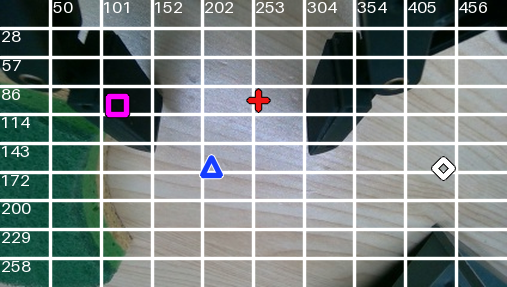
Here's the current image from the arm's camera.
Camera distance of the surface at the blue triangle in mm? ~122mm
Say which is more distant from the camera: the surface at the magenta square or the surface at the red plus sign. The surface at the red plus sign
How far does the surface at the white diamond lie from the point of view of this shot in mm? ~120mm
